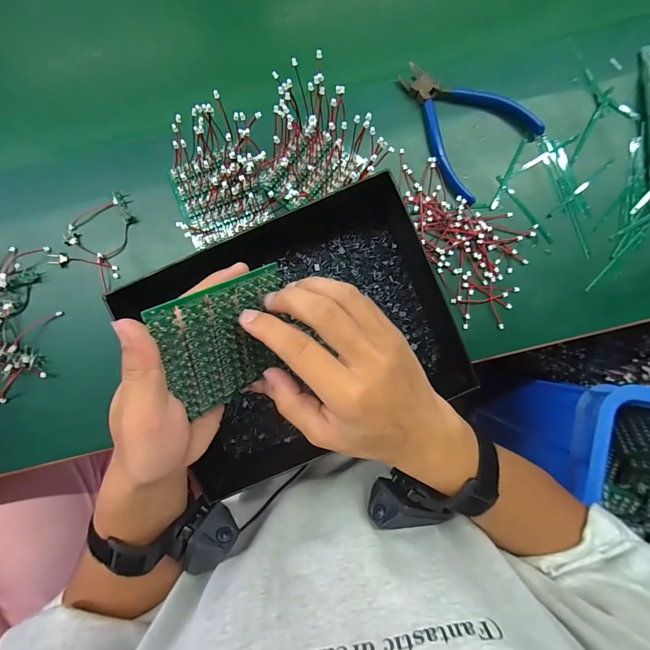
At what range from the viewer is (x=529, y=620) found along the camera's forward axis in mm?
195

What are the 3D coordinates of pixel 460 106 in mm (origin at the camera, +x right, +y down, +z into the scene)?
(137, -222, 350)

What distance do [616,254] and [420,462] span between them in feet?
1.041

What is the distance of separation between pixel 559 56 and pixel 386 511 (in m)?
0.468

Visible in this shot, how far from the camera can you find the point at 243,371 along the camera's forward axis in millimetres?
240

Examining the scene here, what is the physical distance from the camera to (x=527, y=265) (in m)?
0.350

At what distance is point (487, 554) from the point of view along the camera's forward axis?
25.4 cm

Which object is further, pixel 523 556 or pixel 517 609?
pixel 523 556

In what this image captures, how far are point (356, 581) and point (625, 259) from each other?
1.289ft

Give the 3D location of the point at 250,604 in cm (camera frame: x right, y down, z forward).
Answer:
(-4.4, 16.7, 20.6)

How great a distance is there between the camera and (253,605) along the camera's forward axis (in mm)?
205

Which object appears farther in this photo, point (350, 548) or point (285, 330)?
point (350, 548)

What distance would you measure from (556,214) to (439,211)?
0.397 feet

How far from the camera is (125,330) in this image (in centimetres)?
17.2

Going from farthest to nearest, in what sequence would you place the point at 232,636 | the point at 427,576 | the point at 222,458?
the point at 222,458 > the point at 427,576 > the point at 232,636

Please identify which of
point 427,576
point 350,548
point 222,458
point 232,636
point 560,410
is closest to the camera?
point 232,636

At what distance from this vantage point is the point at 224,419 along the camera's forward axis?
32.4 centimetres

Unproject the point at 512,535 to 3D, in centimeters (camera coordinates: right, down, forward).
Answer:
(15.1, 17.0, 27.8)

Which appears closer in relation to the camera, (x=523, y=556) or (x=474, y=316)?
(x=523, y=556)

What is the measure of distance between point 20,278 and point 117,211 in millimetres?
116

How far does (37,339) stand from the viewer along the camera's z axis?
34.7 centimetres

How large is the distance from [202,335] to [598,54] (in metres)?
0.483

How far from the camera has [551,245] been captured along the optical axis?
351 mm
